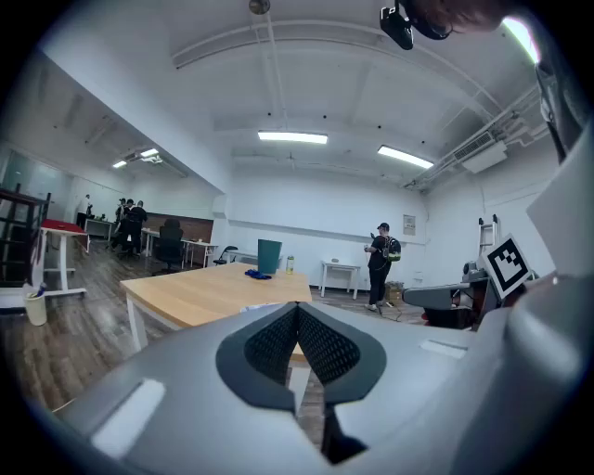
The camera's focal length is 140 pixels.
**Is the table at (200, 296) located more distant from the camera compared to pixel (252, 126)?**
No

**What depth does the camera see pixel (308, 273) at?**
334.9 cm

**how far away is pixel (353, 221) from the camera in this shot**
338.0 cm

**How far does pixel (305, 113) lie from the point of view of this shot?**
216.1 cm

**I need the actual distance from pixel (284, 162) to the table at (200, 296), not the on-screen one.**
359.6 cm

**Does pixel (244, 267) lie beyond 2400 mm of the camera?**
No

